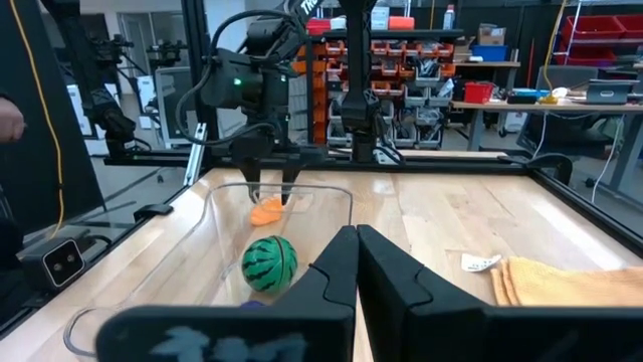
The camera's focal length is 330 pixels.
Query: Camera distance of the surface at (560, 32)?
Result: 14.5 feet
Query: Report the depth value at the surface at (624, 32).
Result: 14.1 feet
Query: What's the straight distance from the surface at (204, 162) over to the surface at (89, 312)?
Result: 1.5 feet
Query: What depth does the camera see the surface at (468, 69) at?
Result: 15.1 feet
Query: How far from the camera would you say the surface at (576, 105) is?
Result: 7.7 feet
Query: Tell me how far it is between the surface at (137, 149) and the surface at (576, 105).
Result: 9.2 feet
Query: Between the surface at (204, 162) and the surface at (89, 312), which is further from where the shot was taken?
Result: The surface at (204, 162)
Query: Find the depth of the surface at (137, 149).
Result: 2.7 feet
